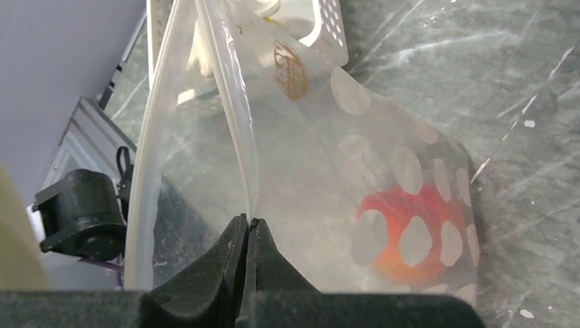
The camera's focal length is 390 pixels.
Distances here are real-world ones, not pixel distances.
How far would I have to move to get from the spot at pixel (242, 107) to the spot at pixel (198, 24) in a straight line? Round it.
Around 4 centimeters, point to point.
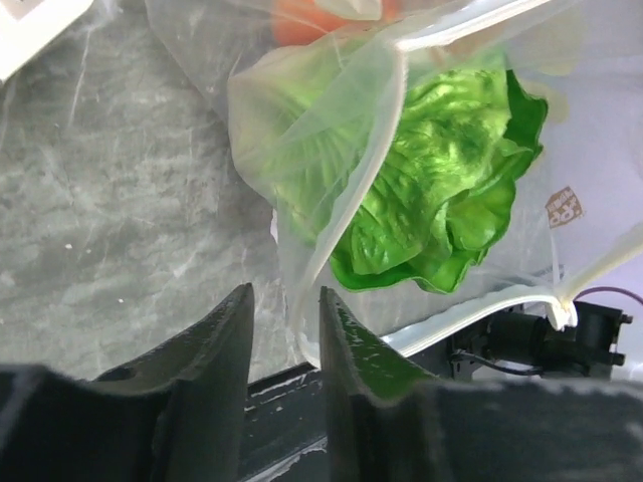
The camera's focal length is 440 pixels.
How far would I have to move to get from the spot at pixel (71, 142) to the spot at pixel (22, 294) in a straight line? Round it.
Around 9 centimeters, point to point.
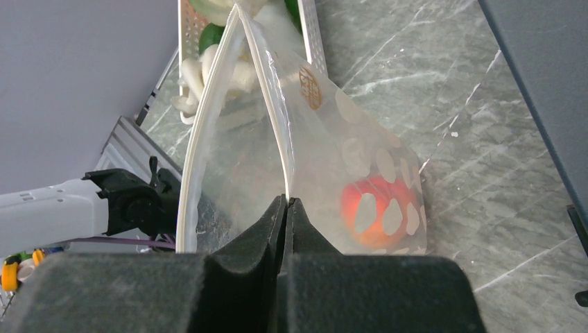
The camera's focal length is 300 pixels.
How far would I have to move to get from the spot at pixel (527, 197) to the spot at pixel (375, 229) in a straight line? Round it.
Around 19 centimeters, point to point.
